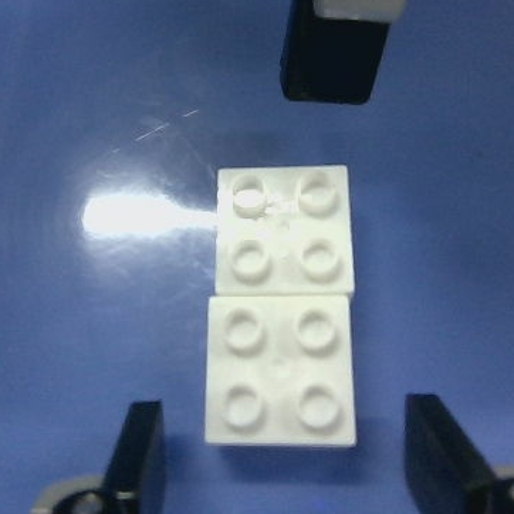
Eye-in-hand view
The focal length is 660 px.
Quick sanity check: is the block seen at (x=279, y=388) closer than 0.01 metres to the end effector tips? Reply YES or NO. NO
